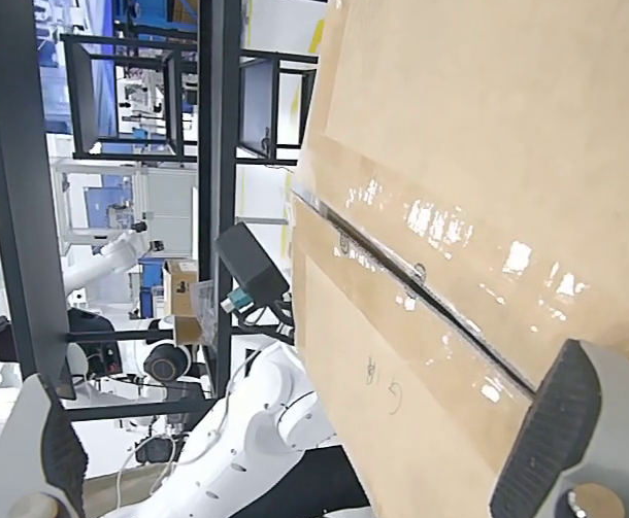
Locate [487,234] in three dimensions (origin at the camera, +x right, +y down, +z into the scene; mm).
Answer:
(50, -6, 151)

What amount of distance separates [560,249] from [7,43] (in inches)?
35.07

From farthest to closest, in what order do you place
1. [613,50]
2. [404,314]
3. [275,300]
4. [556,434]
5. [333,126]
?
[275,300], [333,126], [404,314], [613,50], [556,434]

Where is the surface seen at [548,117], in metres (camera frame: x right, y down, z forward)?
(0.058, -0.035, 0.129)

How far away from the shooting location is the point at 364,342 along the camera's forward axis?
9.42 inches

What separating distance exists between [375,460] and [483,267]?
0.408 ft

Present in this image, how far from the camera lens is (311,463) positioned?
106.5 cm

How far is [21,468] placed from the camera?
0.277ft

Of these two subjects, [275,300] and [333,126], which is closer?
[333,126]

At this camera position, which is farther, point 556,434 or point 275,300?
point 275,300

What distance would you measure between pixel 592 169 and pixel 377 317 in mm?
126

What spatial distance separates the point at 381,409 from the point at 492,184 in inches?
4.71

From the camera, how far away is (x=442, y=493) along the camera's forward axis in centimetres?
17.4

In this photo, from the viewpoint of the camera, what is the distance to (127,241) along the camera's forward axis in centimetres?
158.7

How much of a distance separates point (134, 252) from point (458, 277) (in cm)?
156.7

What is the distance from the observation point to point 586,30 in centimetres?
12.0

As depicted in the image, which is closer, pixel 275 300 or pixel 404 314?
pixel 404 314

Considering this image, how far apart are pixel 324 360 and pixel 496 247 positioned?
0.554 feet

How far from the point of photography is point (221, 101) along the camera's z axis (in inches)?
31.42

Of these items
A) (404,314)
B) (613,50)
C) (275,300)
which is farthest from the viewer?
(275,300)

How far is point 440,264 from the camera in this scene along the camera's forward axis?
6.92 inches

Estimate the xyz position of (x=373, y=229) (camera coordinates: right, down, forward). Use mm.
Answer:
(25, -11, 229)

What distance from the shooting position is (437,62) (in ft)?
0.592
